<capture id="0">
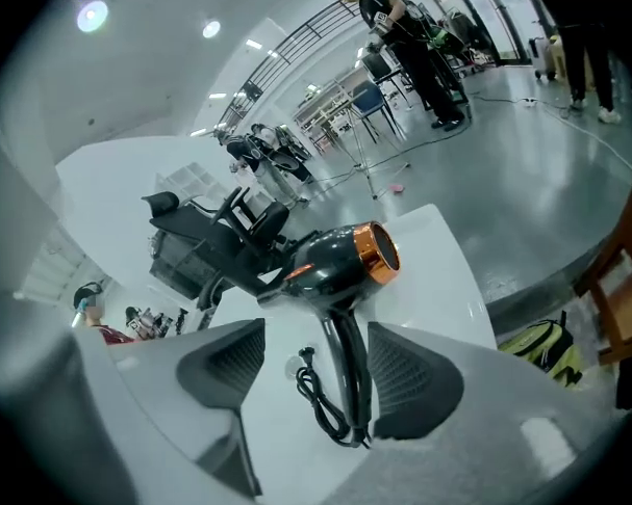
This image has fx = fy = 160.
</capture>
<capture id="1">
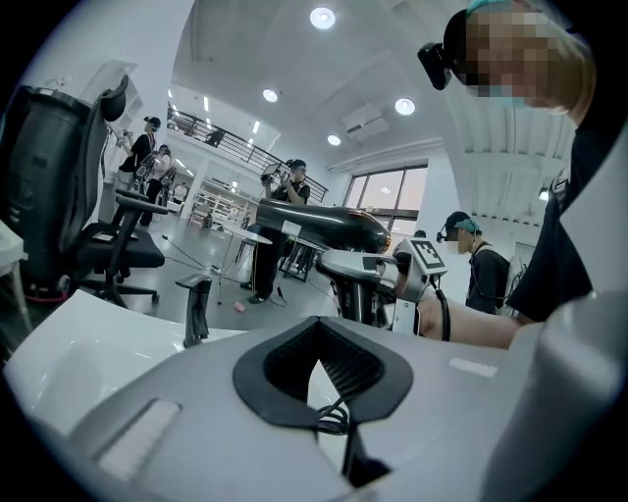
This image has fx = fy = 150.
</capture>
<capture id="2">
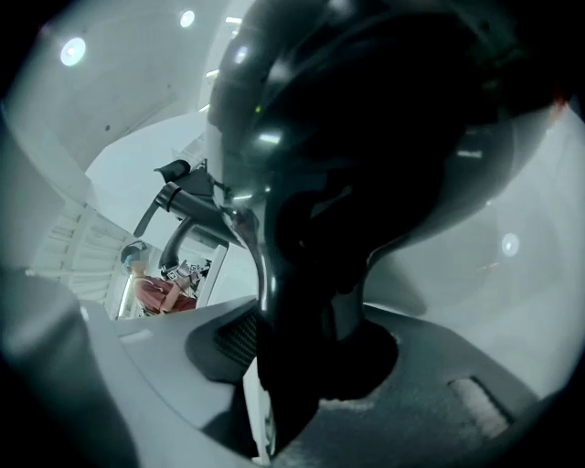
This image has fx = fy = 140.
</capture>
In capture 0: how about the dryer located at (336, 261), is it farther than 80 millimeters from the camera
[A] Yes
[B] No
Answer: [A]
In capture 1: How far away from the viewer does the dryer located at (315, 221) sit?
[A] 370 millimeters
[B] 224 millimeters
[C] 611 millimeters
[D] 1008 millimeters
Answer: [B]
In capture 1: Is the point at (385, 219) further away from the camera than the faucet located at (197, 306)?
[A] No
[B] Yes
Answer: [B]
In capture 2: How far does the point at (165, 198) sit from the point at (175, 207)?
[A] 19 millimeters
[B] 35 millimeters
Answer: [A]
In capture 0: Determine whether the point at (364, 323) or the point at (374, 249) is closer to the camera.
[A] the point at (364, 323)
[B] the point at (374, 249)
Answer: [B]
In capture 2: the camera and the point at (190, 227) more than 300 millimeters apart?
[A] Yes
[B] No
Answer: [B]
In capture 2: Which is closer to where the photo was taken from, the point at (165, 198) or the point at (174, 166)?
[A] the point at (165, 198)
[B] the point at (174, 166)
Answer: [A]
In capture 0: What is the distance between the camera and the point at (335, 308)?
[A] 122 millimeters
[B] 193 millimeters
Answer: [A]
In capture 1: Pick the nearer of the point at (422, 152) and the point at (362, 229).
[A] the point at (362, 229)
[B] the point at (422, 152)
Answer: [A]
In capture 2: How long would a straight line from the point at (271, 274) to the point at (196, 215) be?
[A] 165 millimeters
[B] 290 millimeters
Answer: [A]
